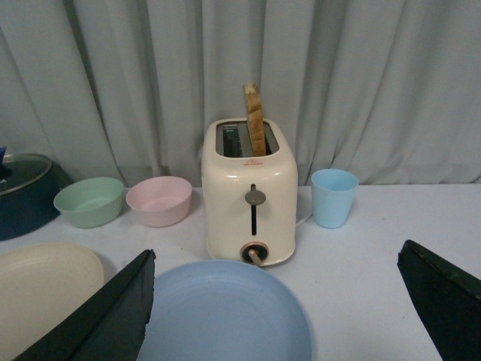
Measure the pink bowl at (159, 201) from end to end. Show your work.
Real size ≈ 11.1 cm
Opposite edges: (126, 201), (189, 201)
Size in pixels = 189 - 126 = 63 px
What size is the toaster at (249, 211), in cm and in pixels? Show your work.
Real size ≈ 18.3 cm
Opposite edges: (249, 139), (249, 262)
Size in pixels = 262 - 139 = 123 px
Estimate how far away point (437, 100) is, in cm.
52.2
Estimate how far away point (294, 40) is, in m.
0.46
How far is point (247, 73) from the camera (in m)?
0.50
